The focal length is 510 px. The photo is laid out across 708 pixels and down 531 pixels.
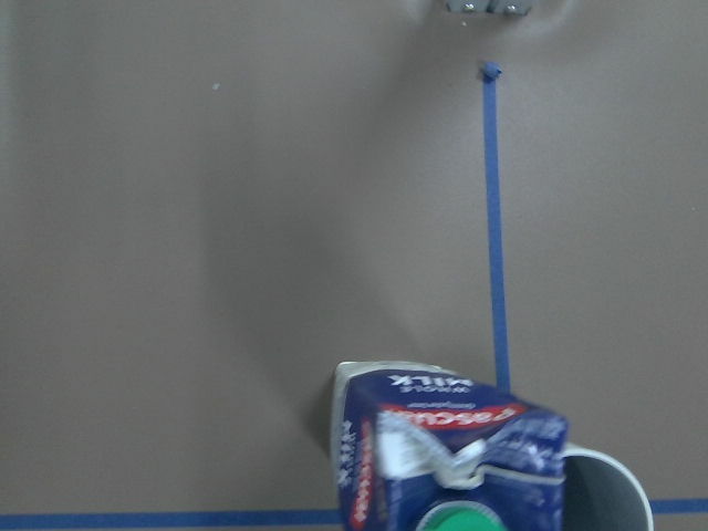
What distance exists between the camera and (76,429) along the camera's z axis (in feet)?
1.13

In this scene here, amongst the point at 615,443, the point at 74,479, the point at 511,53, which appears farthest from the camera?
the point at 511,53

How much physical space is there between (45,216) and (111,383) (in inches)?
4.96

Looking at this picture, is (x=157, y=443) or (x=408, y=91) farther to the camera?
(x=408, y=91)

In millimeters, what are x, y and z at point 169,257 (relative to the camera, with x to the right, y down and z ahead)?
(-130, -8, 363)

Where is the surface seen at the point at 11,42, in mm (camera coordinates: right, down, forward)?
(-250, -165, 372)

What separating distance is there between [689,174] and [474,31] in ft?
0.67

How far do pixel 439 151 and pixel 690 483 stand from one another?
1.009 feet

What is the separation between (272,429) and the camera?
35.6cm

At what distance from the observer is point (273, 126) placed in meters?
0.38

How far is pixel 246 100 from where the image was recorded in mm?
381

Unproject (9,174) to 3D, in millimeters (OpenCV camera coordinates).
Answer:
(-243, -67, 361)

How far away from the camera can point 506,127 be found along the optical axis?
39.5 centimetres

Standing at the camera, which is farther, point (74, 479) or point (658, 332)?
point (658, 332)

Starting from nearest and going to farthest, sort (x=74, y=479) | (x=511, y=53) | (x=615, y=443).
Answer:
(x=74, y=479) < (x=615, y=443) < (x=511, y=53)

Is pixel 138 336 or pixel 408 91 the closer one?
pixel 138 336

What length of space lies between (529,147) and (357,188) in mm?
137

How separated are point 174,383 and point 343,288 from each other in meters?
0.13

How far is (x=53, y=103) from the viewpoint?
369 mm

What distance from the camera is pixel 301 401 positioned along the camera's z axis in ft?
1.18

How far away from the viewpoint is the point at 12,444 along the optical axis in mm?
341

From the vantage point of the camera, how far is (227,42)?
1.263ft

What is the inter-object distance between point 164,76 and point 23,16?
0.370 feet
